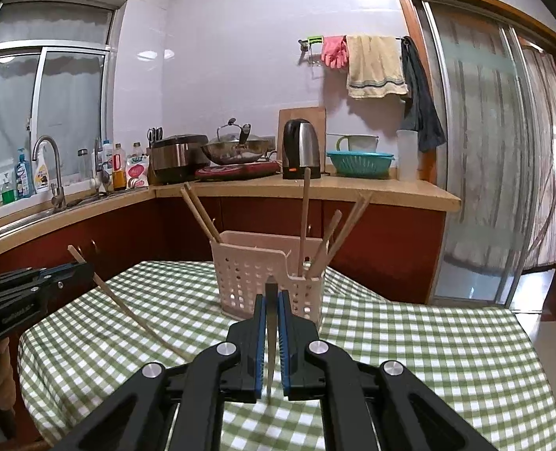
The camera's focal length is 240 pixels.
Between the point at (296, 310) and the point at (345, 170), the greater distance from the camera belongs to the point at (345, 170).
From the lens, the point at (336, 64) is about 92.4cm away.
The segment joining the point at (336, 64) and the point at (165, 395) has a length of 122.8cm.
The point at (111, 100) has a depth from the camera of 113.4cm.
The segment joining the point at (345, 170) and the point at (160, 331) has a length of 85.9cm.
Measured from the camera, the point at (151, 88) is 137.7cm away.
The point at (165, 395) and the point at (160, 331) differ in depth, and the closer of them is the point at (165, 395).
